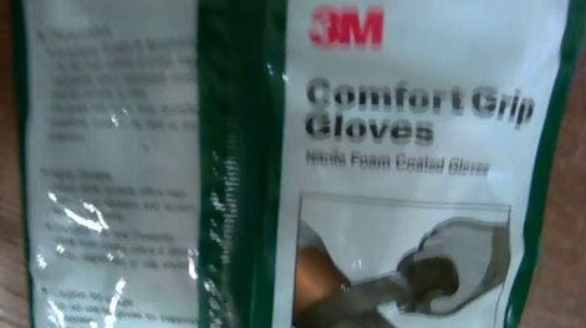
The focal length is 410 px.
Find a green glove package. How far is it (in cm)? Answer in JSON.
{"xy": [286, 148], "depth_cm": 9.0}
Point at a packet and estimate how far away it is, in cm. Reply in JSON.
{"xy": [392, 97], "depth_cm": 8.6}
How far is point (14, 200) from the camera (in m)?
0.13
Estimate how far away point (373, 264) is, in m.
0.09
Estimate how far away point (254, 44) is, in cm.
8.9
